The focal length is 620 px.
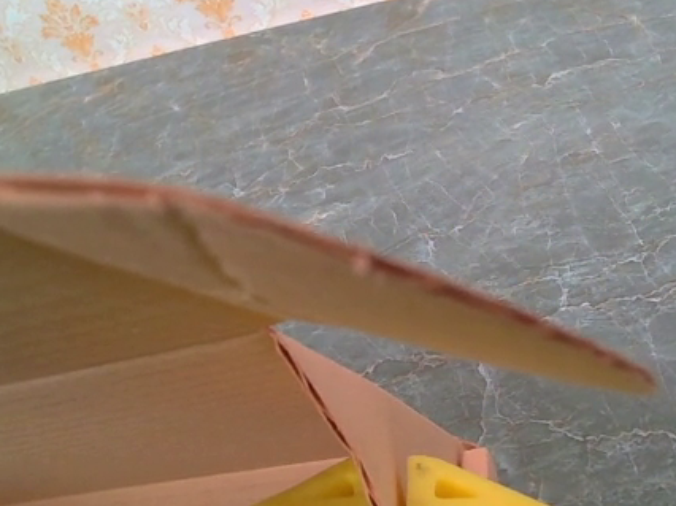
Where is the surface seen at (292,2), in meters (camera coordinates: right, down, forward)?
(-0.034, -0.195, 0.488)

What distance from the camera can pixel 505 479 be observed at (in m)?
0.173

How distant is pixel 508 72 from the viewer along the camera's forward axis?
0.328 metres

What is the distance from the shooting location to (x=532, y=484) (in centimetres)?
16.9

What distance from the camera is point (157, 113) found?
0.451m

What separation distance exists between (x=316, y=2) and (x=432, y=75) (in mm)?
173

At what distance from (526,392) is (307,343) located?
88 mm

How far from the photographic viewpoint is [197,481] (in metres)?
0.154

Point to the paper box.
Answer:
(103, 413)

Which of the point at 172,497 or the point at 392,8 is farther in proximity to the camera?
the point at 392,8

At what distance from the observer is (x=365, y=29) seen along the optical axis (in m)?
0.432

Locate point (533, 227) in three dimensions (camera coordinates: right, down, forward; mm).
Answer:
(78, -10, 239)

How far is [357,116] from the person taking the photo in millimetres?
350

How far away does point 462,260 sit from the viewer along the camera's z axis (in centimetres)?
24.1

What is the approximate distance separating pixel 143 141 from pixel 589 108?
11.22 inches

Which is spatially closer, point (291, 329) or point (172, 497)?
point (172, 497)

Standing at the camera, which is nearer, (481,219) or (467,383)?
(467,383)

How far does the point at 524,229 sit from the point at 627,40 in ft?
0.478
